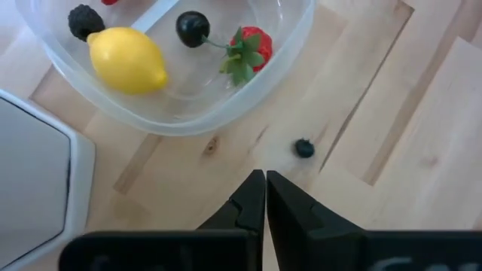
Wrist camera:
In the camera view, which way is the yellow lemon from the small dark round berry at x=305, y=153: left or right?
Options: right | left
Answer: left
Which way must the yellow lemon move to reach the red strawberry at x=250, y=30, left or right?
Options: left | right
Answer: right
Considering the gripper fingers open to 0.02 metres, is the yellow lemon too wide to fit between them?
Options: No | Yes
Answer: Yes
